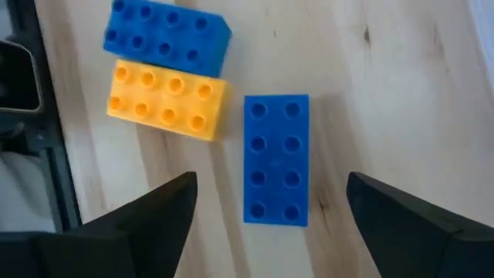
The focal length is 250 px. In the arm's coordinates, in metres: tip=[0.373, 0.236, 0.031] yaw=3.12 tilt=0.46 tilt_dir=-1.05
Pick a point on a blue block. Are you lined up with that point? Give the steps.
Blue block: pixel (275, 159)
Where the gripper would land: (276, 181)
Gap right in the picture: about 0.000 m
Gap up in the picture: about 0.010 m
Picture right, in the arm's axes = (cos(yaw), sin(yaw)) = (cos(3.12), sin(3.12)) = (-1.000, 0.022)
Picture up, in the arm's axes = (-sin(yaw), cos(yaw)) = (-0.022, -1.000)
Move = gap right * picture right + gap up * picture up = 0.000 * (-1.000, 0.022) + 0.010 * (-0.022, -1.000) = (0.000, -0.010) m
Target = tip + move = (0.373, 0.236) + (0.000, -0.010) = (0.373, 0.226) m
Distance to move = sqrt(0.000^2 + (-0.010)^2) = 0.010 m
Lined up (within 0.02 m)? 0.010 < 0.02, so yes
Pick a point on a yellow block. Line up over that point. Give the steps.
Yellow block: pixel (167, 100)
Where the gripper would land: (276, 181)
Gap right in the picture: about -0.055 m
Gap up in the picture: about 0.039 m
Picture right, in the arm's axes = (cos(yaw), sin(yaw)) = (cos(3.12), sin(3.12)) = (-1.000, 0.022)
Picture up, in the arm's axes = (-sin(yaw), cos(yaw)) = (-0.022, -1.000)
Move = gap right * picture right + gap up * picture up = -0.055 * (-1.000, 0.022) + 0.039 * (-0.022, -1.000) = (0.054, -0.040) m
Target = tip + move = (0.373, 0.236) + (0.054, -0.040) = (0.427, 0.196) m
Distance to move = sqrt(0.054^2 + (-0.040)^2) = 0.067 m
Already lined up (within 0.02 m)? 0.067 >= 0.02, so no
